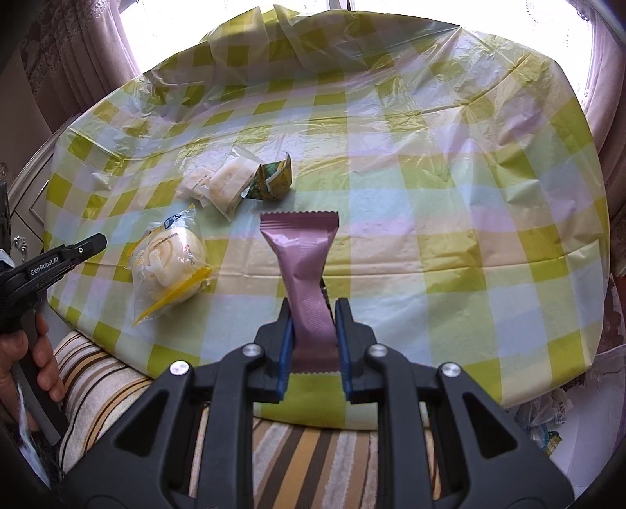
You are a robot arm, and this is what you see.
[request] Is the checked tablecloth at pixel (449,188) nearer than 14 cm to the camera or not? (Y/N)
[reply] N
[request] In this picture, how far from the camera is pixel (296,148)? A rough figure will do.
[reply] It's roughly 29 cm from the lens.
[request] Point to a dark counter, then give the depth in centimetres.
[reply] I can't answer that: there isn't a dark counter in the photo.
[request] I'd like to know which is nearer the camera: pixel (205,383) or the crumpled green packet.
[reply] Pixel (205,383), I think.
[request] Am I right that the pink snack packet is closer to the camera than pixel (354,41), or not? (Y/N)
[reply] Y
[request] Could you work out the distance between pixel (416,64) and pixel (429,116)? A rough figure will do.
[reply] Straight line: 16 cm.
